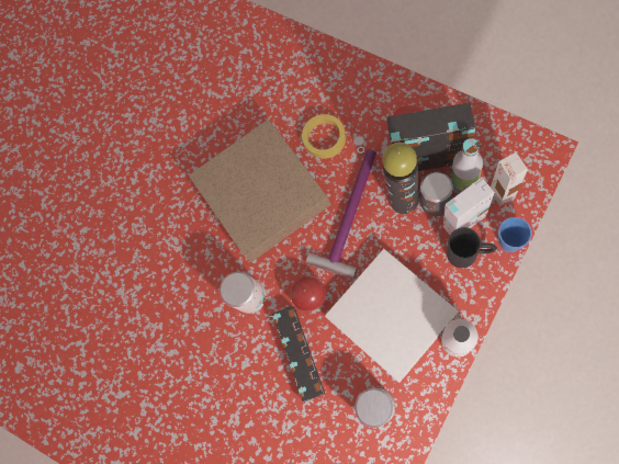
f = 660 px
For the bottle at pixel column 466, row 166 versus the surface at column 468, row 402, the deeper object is the surface at column 468, row 402.
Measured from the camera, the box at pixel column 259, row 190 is 4.8 ft away.
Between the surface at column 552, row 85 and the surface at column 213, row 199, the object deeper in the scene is the surface at column 552, row 85.
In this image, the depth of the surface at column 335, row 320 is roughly 4.5 ft.
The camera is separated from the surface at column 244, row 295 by 4.4 ft.
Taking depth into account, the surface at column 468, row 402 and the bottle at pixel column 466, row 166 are 3.1 ft apart.
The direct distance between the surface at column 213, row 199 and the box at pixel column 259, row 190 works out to 0.3 ft.
